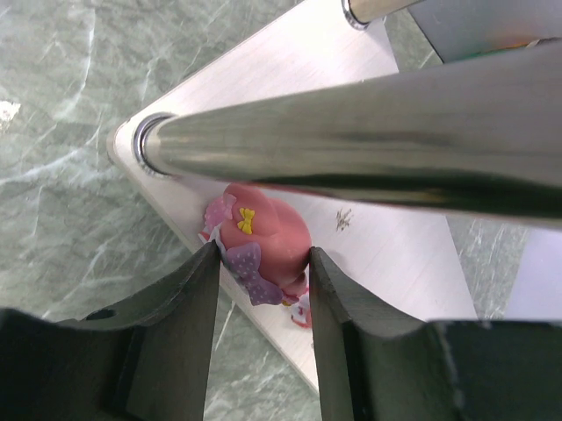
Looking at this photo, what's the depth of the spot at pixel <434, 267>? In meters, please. 0.328 m
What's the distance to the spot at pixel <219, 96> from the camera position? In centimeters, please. 17.3 cm
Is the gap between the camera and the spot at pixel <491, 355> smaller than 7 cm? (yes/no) yes
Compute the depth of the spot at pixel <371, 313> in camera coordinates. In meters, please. 0.077 m
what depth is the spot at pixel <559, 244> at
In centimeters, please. 66.7 cm
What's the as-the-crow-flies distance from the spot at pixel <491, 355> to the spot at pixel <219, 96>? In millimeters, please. 166 mm
